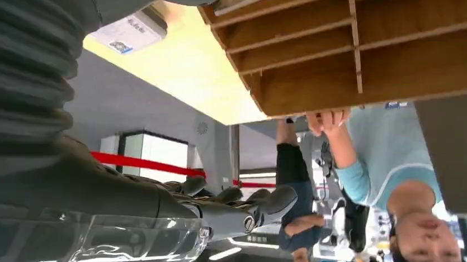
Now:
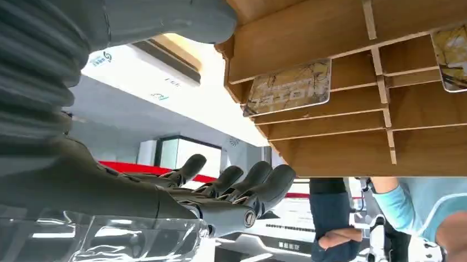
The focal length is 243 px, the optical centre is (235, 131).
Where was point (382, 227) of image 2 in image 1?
[343, 209]
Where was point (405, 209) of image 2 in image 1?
[363, 181]
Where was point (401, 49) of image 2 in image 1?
out of view
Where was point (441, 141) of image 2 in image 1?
[400, 68]
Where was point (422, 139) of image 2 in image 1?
[384, 69]
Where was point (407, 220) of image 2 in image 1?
[364, 192]
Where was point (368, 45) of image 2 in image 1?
out of view
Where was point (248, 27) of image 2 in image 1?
out of view
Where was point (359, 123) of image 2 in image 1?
[329, 45]
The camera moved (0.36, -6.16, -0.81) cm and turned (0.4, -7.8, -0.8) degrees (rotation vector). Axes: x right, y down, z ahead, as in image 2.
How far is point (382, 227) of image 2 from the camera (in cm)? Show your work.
Match in image 1: (343, 209)
Lens distortion: small
Without the rotation = (343, 209) rotated by (-0.4, 7.8, 0.8) degrees = (385, 219)
Disparity in y = 219 - 227 = -8 px, too small to triangulate
Estimated depth ~ 164.9 cm
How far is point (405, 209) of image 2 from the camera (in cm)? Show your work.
Match in image 1: (363, 181)
Lens distortion: small
Without the rotation = (363, 181) rotated by (-0.4, 7.8, 0.8) degrees = (408, 189)
Disparity in y = 189 - 209 = -20 px
Pixels from centre = 189 - 131 = 58 px
Depth = (focal length * move down - pixels from centre * move ahead) / disparity = (243 * (-6.16) - 58 * (-0.81)) / (-20) = (-1496.88 - (-46.98)) / (-20) = -1449.9 / (-20) = 72.5 cm
